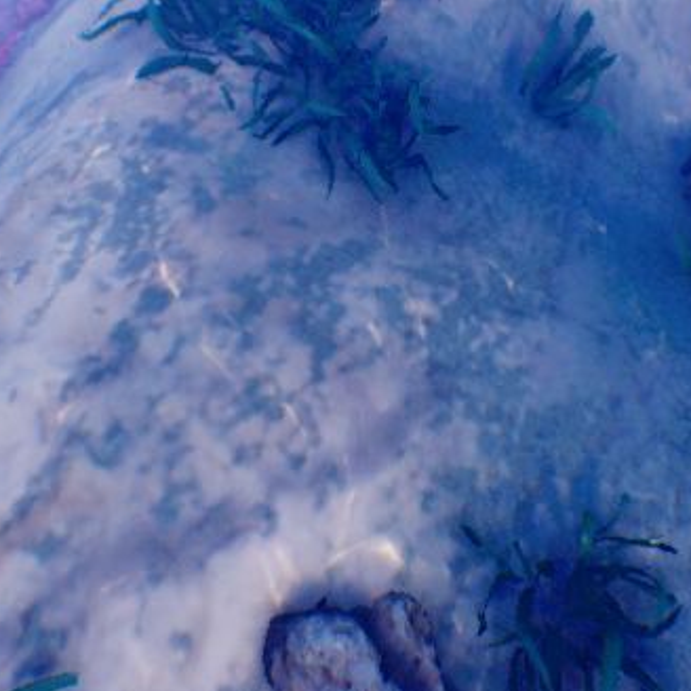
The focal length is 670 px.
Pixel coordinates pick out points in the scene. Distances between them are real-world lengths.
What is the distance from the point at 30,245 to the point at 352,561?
3.34 meters

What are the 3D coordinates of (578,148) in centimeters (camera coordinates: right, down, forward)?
(224, -189, 606)

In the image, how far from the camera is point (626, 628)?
166 inches

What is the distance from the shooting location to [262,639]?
4.38m

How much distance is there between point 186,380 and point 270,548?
1184mm

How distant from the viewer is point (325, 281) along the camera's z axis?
5106 millimetres

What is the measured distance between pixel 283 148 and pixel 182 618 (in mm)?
3446

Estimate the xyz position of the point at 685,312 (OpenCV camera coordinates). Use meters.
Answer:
(2.87, -0.29, 5.47)

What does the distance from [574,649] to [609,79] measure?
4948mm

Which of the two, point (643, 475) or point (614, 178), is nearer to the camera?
point (643, 475)

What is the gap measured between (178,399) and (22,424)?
102 centimetres

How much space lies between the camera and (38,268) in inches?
205

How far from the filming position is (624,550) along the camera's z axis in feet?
15.6

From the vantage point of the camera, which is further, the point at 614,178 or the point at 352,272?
the point at 614,178

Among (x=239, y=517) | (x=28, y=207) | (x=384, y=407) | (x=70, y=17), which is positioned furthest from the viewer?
(x=70, y=17)

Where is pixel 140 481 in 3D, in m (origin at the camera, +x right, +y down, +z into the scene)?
(-1.23, 0.79, 4.47)

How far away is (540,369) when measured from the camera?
519 centimetres

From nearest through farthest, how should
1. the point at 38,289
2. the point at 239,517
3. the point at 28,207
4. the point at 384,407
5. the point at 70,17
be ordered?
the point at 239,517
the point at 384,407
the point at 38,289
the point at 28,207
the point at 70,17

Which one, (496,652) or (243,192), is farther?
(243,192)

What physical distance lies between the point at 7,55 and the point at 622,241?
7.53m

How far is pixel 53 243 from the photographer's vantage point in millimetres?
5290

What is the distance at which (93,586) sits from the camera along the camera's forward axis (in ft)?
14.6

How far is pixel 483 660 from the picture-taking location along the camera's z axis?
4510 millimetres
